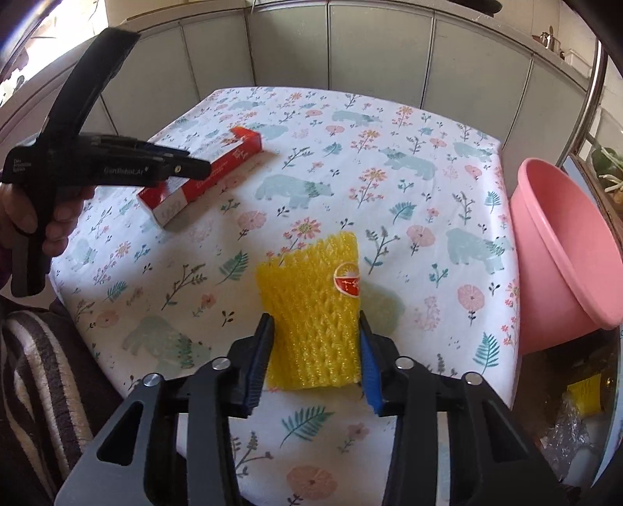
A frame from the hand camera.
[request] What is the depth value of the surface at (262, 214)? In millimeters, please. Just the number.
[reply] 190
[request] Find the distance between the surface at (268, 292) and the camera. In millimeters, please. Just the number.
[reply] 126
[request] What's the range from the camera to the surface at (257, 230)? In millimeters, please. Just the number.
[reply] 181
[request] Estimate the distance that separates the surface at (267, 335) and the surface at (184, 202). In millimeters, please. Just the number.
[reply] 159
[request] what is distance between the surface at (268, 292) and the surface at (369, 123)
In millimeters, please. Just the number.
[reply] 262
